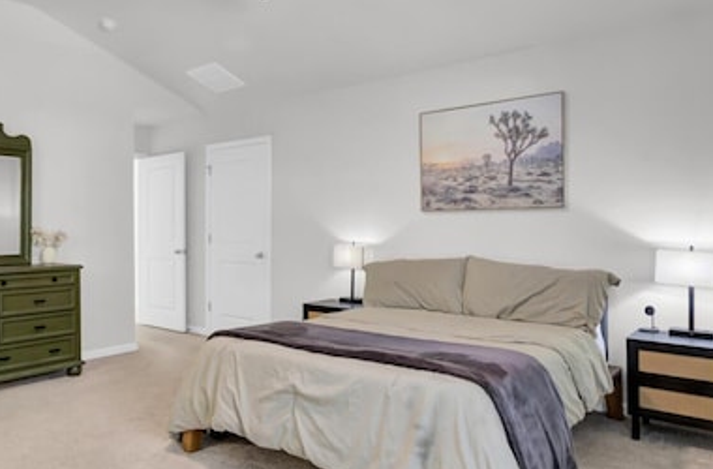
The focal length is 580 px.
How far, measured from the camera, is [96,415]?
3669 millimetres

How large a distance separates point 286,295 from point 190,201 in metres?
1.73

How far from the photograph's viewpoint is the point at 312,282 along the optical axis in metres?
5.60

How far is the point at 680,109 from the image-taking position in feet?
13.2

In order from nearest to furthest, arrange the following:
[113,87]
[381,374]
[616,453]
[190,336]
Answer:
[381,374], [616,453], [113,87], [190,336]

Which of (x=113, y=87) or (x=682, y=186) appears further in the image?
(x=113, y=87)

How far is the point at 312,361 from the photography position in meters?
2.81

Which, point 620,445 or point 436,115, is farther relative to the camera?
point 436,115

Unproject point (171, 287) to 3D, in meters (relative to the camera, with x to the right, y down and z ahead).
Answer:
(-2.20, 0.64, 6.59)

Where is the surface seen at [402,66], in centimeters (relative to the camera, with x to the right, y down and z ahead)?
(36, -141, 490)

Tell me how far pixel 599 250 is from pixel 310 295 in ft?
8.27

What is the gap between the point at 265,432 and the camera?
2.86 meters

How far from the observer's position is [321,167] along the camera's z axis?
5504 mm

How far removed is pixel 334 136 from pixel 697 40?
2.74 metres

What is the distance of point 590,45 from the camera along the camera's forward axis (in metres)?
4.27

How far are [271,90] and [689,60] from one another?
3325 millimetres

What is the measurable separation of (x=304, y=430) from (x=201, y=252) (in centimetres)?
403

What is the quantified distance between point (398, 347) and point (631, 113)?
2.42 metres

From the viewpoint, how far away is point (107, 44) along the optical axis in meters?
5.03

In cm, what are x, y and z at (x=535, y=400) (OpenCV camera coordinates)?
(74, 71, 268)

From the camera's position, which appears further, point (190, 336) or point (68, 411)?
point (190, 336)

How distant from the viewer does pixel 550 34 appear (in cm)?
430

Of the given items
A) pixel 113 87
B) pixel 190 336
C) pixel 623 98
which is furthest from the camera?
pixel 190 336
